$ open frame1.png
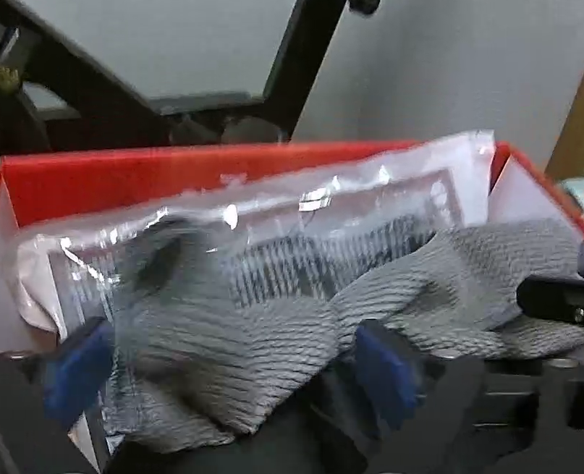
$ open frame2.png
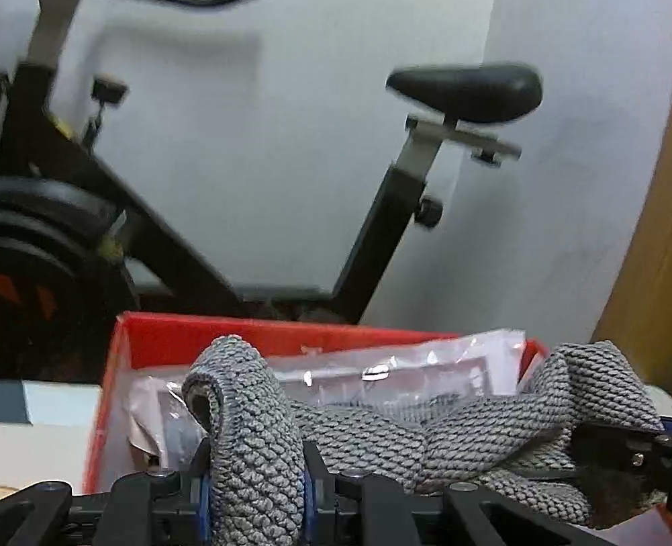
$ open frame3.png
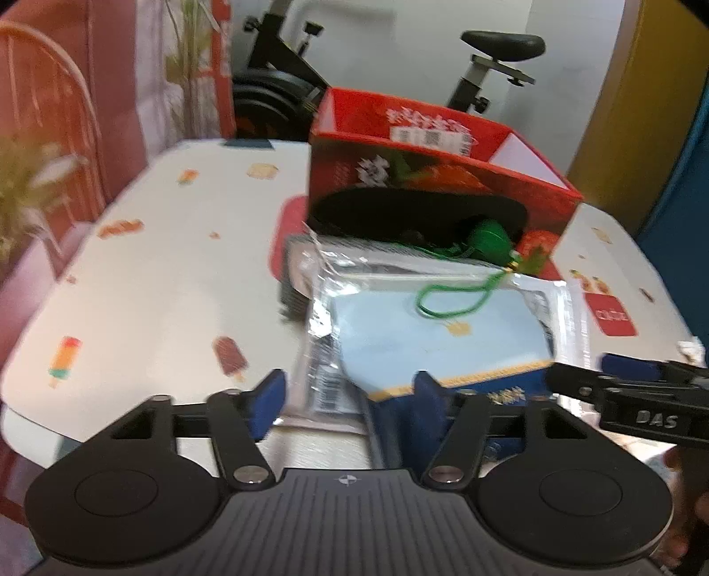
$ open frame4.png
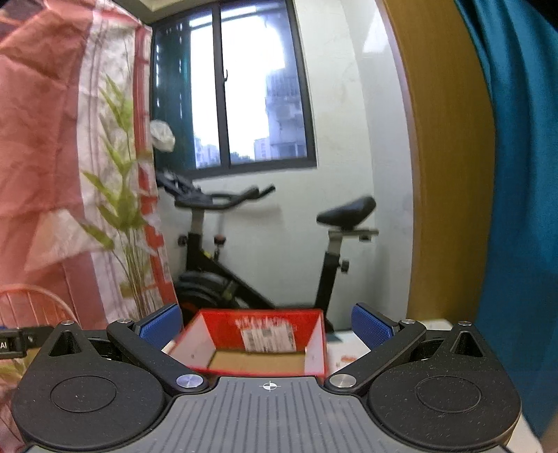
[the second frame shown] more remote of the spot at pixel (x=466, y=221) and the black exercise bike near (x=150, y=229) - the spot at pixel (x=466, y=221)
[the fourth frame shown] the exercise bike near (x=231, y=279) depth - 110.2cm
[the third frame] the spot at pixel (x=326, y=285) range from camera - 23.5cm
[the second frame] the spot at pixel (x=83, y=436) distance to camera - 33.7cm
